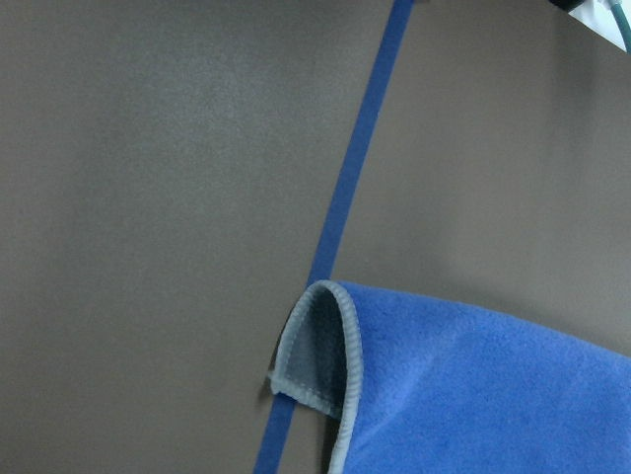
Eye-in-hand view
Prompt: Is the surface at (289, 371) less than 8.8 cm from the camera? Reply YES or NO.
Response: NO

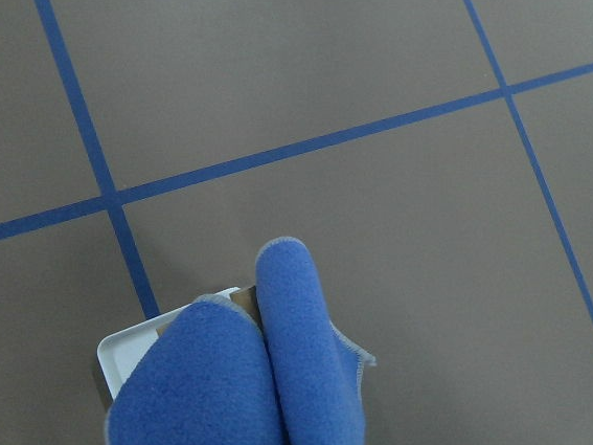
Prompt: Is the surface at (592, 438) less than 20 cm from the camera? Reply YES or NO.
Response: NO

